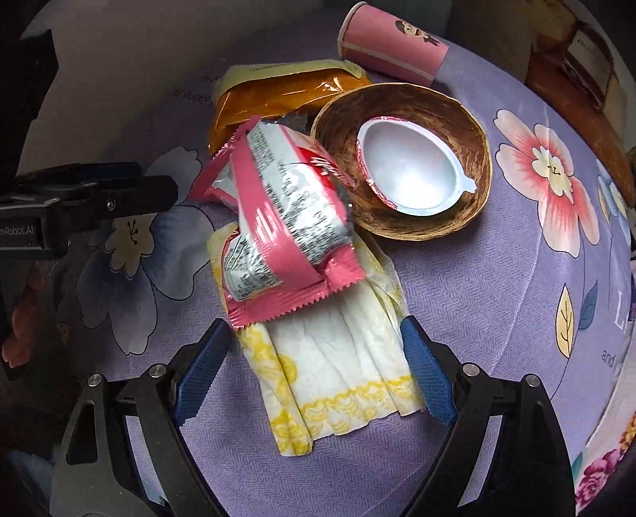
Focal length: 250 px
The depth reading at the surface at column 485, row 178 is 10.6cm.
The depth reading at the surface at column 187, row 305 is 12.7cm.
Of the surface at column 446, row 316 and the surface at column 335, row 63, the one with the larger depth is the surface at column 335, row 63.
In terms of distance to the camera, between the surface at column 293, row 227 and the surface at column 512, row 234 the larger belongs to the surface at column 512, row 234.
